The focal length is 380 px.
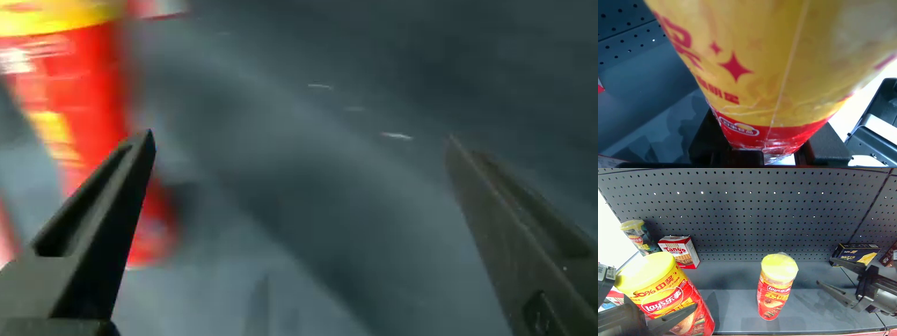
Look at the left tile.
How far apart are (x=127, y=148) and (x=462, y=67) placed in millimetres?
296

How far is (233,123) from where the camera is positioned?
39.3cm

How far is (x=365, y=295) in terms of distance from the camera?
277 mm

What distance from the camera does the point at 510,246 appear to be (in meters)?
0.09

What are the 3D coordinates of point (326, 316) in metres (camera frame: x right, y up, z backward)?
(0.018, -0.101, -0.262)

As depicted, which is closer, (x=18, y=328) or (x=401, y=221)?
(x=18, y=328)

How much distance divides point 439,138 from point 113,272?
0.33m

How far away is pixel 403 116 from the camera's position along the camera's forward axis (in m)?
0.37

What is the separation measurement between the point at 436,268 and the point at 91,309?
0.28m

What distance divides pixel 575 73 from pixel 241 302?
0.930 ft

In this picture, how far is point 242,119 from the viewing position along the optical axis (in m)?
0.40

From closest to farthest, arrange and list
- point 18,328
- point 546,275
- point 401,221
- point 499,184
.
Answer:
point 18,328
point 546,275
point 499,184
point 401,221

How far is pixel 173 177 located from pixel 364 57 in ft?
0.70

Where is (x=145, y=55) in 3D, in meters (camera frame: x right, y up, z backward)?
(-0.196, 0.144, -0.465)

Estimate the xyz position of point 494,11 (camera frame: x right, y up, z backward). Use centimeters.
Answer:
(14.6, 11.8, -28.8)

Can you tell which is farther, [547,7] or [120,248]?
[547,7]

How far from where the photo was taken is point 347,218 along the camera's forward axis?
326 millimetres

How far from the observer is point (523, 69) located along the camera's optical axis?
295 mm

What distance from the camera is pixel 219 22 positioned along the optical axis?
478 millimetres

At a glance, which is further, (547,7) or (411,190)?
(411,190)

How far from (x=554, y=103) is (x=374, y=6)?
16.5cm

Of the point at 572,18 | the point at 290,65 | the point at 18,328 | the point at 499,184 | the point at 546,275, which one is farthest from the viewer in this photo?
the point at 290,65

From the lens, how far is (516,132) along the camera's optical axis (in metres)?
0.32
